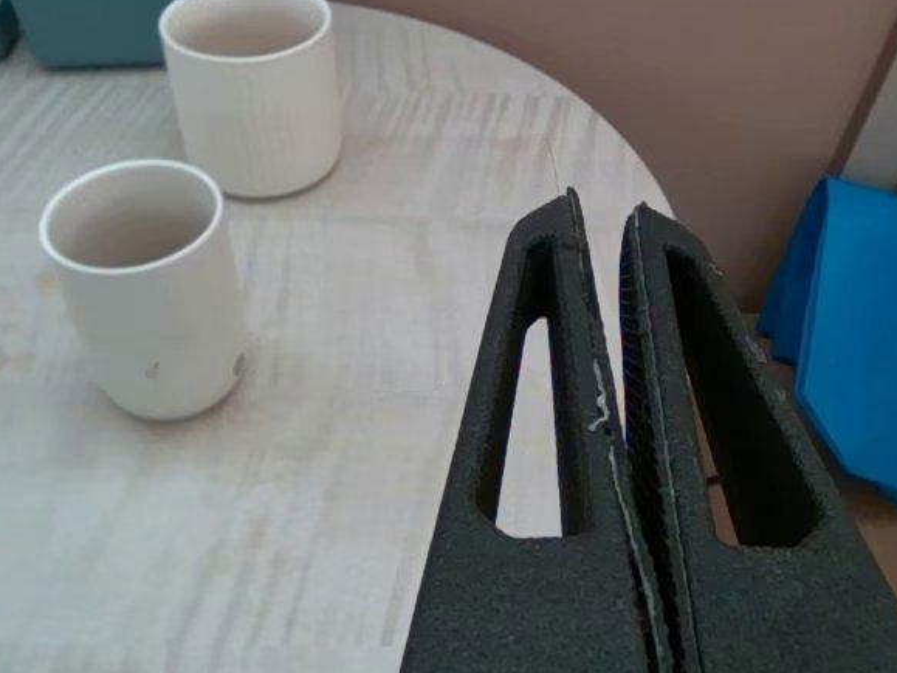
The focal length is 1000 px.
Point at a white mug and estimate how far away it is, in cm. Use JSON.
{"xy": [135, 227], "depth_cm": 44.7}
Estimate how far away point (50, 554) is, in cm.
40.7
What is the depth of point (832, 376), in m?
0.787
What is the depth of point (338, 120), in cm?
58.9
